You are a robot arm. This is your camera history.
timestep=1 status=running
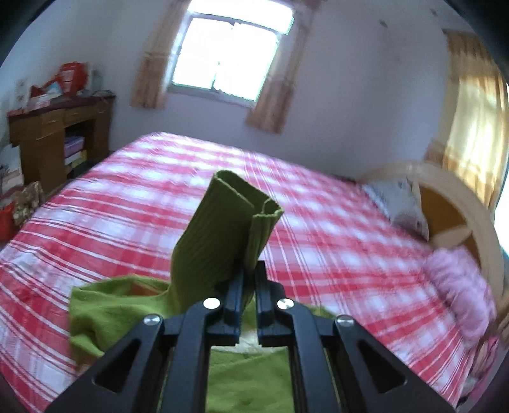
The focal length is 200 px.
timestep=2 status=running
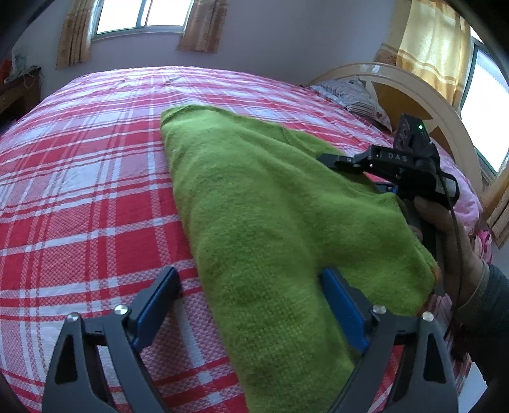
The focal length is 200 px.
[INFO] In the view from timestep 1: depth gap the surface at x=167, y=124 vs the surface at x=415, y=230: 859 millimeters
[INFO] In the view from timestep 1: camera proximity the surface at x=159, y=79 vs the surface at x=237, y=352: The surface at x=237, y=352
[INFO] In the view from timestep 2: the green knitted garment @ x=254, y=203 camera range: 104 millimeters
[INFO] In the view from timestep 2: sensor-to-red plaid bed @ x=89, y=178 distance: 141 millimeters
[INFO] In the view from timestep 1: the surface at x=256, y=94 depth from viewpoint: 1778 millimeters
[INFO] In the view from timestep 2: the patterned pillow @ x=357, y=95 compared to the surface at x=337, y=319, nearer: The surface at x=337, y=319
